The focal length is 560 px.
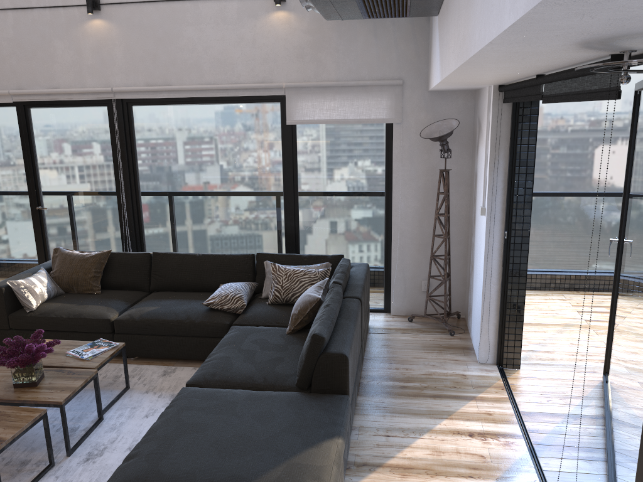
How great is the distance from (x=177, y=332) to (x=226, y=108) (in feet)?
7.03

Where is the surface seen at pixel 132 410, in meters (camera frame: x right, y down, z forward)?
(-1.25, 1.06, 3.67)

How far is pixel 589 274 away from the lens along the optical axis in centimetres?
598

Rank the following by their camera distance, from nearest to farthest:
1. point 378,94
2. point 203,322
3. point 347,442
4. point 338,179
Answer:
1. point 347,442
2. point 203,322
3. point 378,94
4. point 338,179

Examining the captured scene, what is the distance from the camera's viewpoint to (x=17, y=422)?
2890 millimetres

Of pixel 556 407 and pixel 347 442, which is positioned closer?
pixel 347 442

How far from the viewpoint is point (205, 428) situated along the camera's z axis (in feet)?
9.05

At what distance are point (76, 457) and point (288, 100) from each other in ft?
10.7

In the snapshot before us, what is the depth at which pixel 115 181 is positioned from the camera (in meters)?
5.46

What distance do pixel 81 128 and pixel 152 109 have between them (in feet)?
2.52

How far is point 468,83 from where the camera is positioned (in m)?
3.51

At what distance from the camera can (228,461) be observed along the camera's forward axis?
2.49 m

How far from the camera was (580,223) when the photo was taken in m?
5.95

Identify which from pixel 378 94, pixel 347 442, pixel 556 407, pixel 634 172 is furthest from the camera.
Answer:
pixel 378 94

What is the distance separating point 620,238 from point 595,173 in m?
38.4

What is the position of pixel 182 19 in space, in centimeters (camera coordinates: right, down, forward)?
(-123, -204, 494)

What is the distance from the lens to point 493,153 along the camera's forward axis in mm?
3892

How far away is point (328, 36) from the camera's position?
15.7ft

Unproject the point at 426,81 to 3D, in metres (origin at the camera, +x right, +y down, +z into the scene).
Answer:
(0.90, -1.44, 4.77)

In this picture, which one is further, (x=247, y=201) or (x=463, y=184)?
(x=247, y=201)

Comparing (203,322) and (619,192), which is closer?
(203,322)

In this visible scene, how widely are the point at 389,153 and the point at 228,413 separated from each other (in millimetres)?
2934

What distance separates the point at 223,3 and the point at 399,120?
1849 mm
